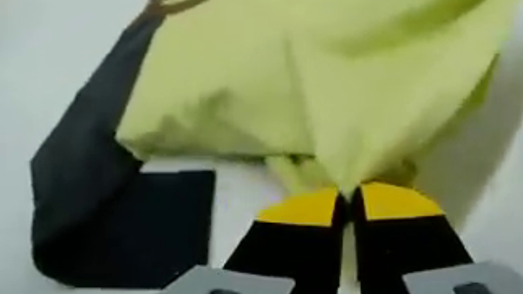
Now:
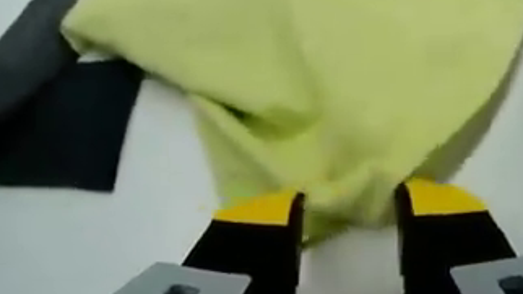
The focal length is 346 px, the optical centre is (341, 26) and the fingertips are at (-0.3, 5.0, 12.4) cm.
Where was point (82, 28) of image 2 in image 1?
[137, 135]
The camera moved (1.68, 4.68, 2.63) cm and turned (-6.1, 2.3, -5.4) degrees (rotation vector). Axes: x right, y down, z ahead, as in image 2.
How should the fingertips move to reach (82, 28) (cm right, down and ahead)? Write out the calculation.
Same point in image 1: (137, 135)
Lens distortion: too large to triangulate
Depth by eye ≈ 19.6 cm
Right of the camera ≈ -18.6 cm
Down from the camera ≈ 0.1 cm
Offset = (right, down, depth) − fingertips = (-18.6, 0.1, 19.6) − (-0.3, 5.0, 12.4) = (-18.3, -4.9, 7.2) cm
If I closed now, would that point be between the fingertips? no
